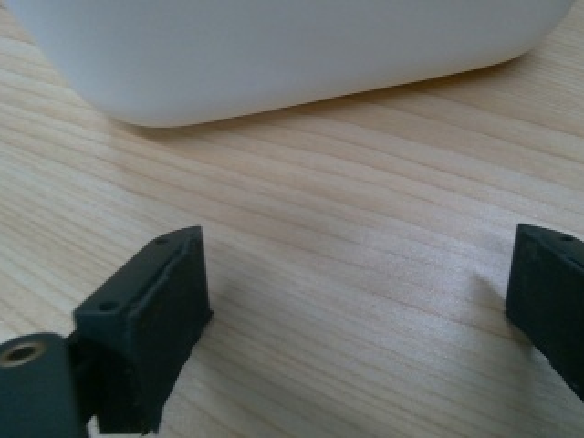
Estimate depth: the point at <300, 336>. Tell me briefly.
The scene depth at the point at <300, 336> is 3.9 inches.
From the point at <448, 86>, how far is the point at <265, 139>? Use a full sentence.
The estimated distance from the point at <265, 139> to the point at <448, 86> is 2.7 inches.
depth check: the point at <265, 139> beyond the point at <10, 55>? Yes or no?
No
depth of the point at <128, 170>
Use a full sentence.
The point at <128, 170> lies at roughly 5.1 inches from the camera.
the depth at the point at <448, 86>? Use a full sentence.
The distance from the camera to the point at <448, 86> is 5.4 inches.
